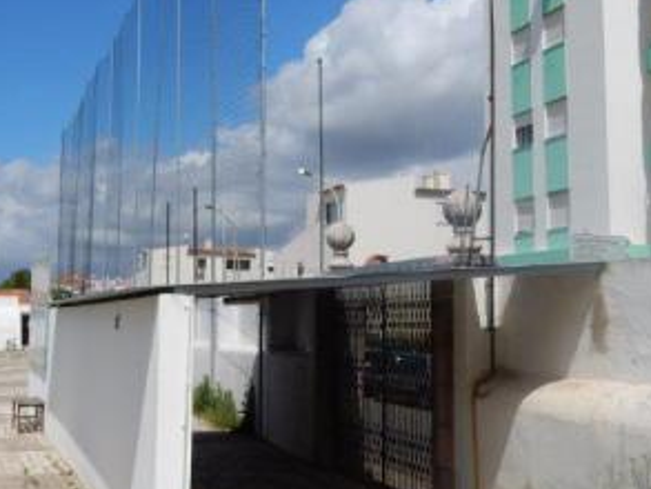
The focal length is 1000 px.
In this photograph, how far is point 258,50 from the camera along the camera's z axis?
8001 millimetres

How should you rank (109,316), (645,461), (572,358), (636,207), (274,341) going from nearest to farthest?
(645,461) < (572,358) < (109,316) < (274,341) < (636,207)

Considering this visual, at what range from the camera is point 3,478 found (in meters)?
12.6

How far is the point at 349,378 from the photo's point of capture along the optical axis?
12.9 meters

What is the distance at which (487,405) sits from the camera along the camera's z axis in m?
9.20

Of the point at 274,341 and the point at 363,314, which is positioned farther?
the point at 274,341

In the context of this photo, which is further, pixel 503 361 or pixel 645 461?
pixel 503 361

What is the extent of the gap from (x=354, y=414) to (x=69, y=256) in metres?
11.6

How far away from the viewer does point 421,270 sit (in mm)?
8315

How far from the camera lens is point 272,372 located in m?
16.1

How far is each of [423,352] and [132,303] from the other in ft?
10.1

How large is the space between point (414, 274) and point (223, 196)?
212cm

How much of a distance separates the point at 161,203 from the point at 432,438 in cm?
459

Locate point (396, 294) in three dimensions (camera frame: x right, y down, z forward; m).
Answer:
(0.76, 0.54, 11.09)

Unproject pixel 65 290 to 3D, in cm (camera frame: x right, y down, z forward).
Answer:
(-577, 102, 2180)

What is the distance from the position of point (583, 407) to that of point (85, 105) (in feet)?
54.8

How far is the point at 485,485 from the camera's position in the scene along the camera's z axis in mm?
9281

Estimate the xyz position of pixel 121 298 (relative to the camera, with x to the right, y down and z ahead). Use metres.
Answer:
(-2.13, 0.57, 10.28)

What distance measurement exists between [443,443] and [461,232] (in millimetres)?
2049

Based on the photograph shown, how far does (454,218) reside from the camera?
32.5 ft

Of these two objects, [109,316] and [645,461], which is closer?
[645,461]

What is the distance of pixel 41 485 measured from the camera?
40.0ft

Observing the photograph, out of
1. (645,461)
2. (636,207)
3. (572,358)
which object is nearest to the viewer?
(645,461)
